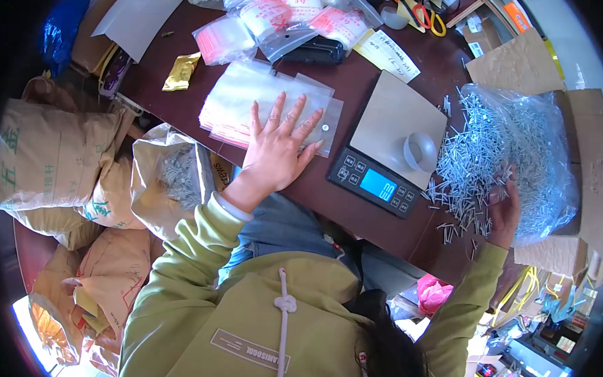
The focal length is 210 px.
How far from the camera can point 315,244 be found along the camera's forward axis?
1.308 feet

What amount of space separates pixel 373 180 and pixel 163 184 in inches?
21.39

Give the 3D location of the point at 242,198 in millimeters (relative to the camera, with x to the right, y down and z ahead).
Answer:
(-79, 14, 270)

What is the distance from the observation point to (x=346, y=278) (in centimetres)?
31.7

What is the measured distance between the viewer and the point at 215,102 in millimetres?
295

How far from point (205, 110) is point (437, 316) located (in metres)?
0.561

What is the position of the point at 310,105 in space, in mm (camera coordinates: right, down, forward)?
(14, -137, 322)

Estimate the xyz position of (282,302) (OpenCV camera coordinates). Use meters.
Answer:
(-0.022, 0.126, 0.204)

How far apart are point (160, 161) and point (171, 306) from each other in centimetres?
44.2

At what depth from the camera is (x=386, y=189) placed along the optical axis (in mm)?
325

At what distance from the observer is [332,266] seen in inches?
12.58

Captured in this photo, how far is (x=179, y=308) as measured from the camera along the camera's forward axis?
17.1 cm

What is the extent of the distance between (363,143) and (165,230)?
16.79 inches

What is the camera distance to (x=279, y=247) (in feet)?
1.156

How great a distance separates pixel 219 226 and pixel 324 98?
0.257 meters

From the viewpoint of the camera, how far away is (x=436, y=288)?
606 millimetres

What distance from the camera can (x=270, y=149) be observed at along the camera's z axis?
288 millimetres

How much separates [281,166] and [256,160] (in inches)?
1.55
